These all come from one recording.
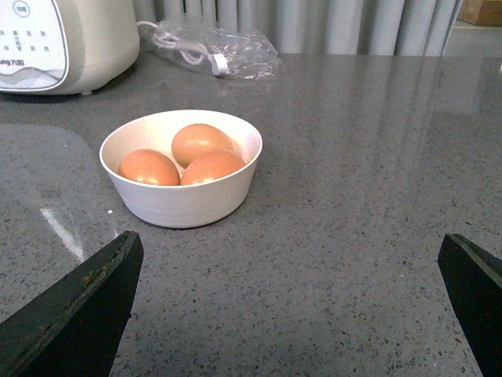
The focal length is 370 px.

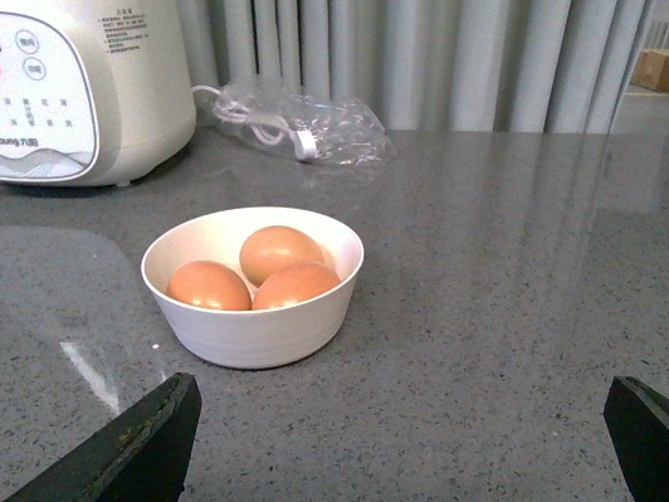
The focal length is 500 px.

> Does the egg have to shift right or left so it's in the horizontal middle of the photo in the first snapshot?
right
